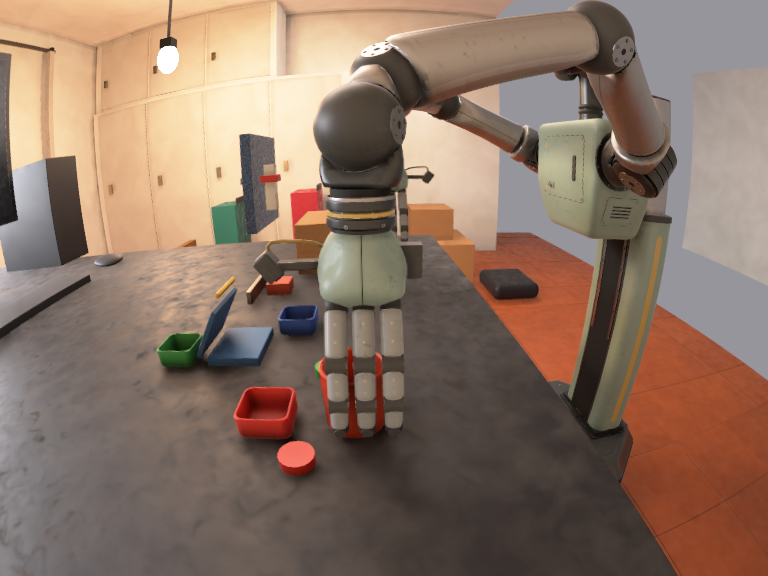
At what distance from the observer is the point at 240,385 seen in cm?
44.5

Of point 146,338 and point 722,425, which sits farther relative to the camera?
point 722,425

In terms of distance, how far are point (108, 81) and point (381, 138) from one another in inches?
170.63

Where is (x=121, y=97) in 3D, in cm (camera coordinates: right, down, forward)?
(-271.0, -196.7, 283.0)

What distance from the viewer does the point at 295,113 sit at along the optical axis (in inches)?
119.26

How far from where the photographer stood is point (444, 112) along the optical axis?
92.3 centimetres

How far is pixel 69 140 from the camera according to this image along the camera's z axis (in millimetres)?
2554

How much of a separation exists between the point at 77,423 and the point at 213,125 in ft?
11.074

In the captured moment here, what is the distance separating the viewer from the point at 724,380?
1459mm

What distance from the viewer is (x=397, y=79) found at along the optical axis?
0.957 feet

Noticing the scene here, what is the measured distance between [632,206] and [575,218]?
0.144 meters

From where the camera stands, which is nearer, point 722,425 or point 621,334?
point 621,334

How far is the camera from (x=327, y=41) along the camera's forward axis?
127.27 inches

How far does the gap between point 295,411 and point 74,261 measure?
1396 millimetres

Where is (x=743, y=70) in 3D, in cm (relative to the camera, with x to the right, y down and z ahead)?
(458.9, -277.6, 255.8)

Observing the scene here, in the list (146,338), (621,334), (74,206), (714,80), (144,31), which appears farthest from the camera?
(714,80)

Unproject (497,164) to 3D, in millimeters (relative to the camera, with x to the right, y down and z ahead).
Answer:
(1232, -1340, 3773)

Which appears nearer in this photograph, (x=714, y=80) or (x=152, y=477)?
(x=152, y=477)

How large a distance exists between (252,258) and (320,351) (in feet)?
1.979

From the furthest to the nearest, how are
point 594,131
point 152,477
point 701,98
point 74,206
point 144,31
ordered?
point 701,98
point 144,31
point 74,206
point 594,131
point 152,477

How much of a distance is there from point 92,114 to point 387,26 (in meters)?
3.299

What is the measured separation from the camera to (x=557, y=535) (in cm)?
23.0

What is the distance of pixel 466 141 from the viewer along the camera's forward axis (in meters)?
3.676
